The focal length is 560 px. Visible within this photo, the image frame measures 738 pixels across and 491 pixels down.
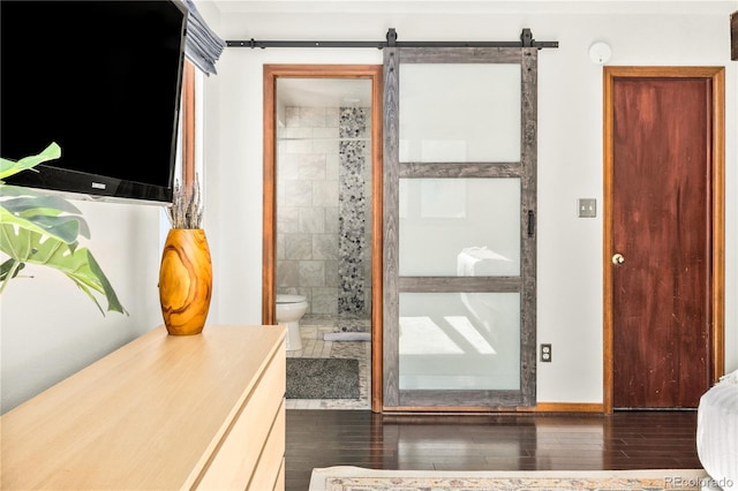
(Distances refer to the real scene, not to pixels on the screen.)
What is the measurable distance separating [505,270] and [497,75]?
1229mm

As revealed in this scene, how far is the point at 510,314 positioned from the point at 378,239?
96 centimetres

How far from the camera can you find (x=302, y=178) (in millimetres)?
6176

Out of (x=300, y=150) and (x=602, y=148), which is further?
(x=300, y=150)

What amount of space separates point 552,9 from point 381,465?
2880mm

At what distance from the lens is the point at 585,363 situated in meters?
3.55

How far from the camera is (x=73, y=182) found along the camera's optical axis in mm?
1322

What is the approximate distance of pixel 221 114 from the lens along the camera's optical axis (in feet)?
11.7

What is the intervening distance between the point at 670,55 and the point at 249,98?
2695 millimetres

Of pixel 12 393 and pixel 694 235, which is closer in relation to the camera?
pixel 12 393

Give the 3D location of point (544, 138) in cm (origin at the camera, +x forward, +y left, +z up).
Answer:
(353, -112, 68)

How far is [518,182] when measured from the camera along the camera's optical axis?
3.51 meters

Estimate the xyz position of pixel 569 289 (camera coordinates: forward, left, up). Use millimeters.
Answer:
(3549, -1276, -283)

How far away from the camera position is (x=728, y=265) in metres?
3.54

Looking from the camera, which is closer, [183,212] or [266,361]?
[266,361]

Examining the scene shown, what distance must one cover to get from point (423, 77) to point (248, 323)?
1917 mm

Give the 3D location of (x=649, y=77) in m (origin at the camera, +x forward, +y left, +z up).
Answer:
(3.56, -1.80, 1.08)

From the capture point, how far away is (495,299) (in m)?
3.53

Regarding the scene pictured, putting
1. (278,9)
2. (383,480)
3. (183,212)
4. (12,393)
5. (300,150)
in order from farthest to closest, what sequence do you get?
(300,150) → (278,9) → (383,480) → (183,212) → (12,393)

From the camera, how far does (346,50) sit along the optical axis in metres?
3.55

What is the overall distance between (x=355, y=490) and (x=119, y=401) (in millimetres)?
1556

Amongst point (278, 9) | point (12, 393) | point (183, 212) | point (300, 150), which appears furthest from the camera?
point (300, 150)

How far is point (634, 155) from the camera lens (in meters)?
3.59
